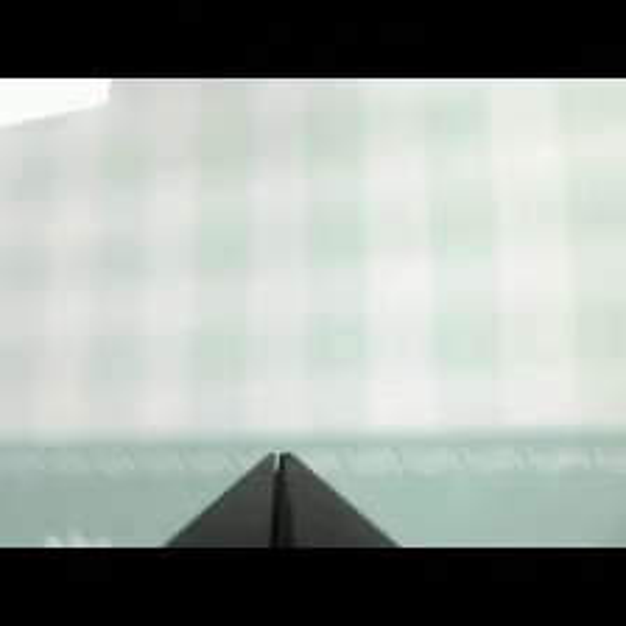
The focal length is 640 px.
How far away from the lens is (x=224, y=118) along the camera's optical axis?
454 millimetres

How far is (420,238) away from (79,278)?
0.800 feet

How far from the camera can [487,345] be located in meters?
0.387

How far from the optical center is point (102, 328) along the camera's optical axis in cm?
45.8

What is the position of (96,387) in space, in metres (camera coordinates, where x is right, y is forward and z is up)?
(-0.124, 0.453, -0.028)

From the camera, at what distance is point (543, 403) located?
1.234 ft

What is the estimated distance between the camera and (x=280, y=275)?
427 mm

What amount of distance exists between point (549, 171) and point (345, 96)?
14.0 centimetres

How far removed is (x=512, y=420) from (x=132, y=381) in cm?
24.9

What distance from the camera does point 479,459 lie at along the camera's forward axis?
1.253ft

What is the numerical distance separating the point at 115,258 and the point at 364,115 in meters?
0.199

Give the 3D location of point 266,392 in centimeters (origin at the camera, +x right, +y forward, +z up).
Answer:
(-0.3, 41.9, -2.9)

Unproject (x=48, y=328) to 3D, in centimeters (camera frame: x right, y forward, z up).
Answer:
(-16.3, 46.8, 1.4)

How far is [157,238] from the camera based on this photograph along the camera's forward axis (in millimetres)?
455

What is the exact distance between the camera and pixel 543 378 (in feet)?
1.236

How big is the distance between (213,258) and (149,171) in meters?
0.085

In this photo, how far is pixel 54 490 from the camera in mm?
462

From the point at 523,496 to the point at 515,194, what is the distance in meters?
0.181
